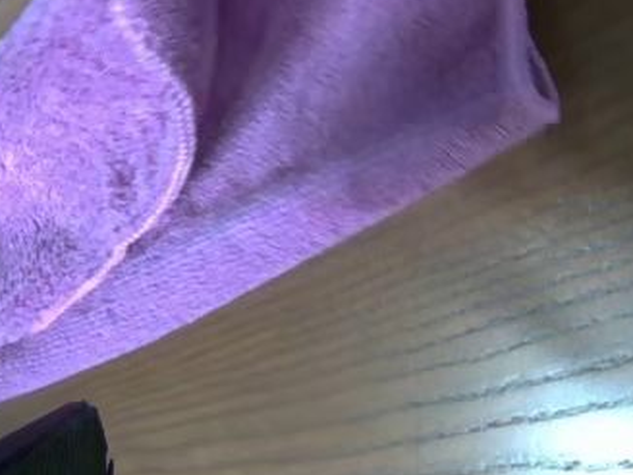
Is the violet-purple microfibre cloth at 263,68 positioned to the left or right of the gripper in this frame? The violet-purple microfibre cloth at 263,68? left.
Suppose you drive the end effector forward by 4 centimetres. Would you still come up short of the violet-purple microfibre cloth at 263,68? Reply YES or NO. YES.
